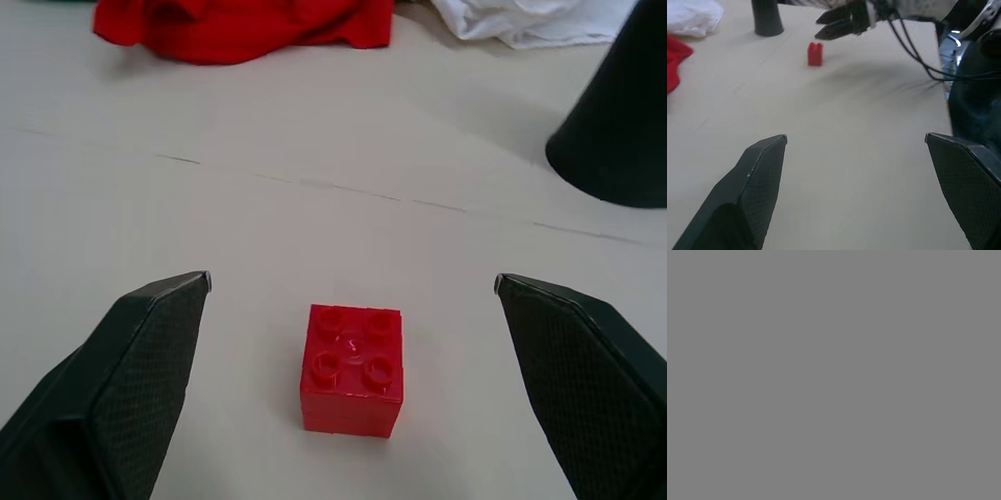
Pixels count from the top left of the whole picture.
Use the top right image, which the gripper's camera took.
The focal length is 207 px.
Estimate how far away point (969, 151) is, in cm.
7.1
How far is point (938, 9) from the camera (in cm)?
31.8
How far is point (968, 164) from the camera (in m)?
0.07
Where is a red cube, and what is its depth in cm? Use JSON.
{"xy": [815, 53], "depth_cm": 41.7}
